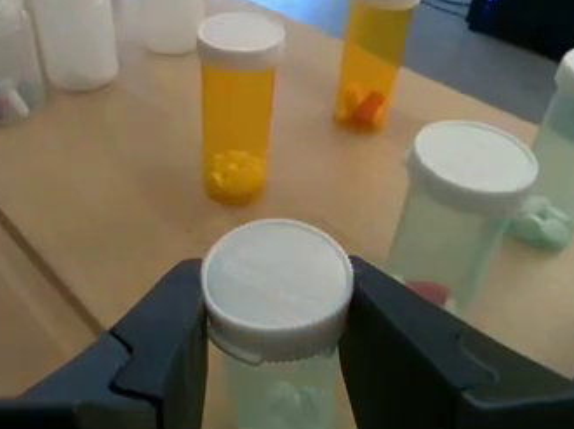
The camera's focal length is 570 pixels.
1. To grasp the white cap at column 277, row 271, what opening width is needed (millimeters)? Answer in JSON.
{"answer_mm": 24}
